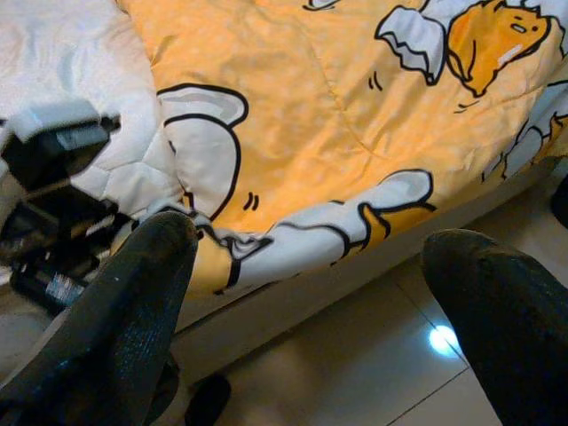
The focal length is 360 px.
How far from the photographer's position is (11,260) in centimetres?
21.5

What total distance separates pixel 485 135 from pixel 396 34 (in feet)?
0.578

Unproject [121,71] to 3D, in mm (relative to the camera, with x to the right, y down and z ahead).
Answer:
(-196, -168, 430)

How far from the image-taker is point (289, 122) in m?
0.413

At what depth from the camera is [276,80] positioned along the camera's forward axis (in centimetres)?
41.5

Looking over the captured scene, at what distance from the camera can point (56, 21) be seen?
53.5 cm

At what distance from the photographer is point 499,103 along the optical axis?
421 millimetres

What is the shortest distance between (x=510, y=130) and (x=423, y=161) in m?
0.121

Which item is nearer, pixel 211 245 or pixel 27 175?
pixel 27 175

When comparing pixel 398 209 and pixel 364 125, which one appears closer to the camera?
pixel 398 209

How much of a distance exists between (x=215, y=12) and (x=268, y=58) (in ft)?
0.356

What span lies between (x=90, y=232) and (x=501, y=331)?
230mm

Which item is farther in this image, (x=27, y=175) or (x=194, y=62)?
(x=194, y=62)

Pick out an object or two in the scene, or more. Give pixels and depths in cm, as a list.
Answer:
- blanket (337,133): 41.7 cm

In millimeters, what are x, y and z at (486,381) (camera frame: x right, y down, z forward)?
(44, 37, 78)

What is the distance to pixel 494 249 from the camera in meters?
0.076

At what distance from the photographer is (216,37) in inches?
16.97

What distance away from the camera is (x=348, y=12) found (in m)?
0.472
